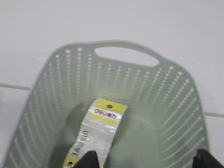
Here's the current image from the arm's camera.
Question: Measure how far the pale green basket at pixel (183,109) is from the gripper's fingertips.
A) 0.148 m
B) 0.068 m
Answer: A)

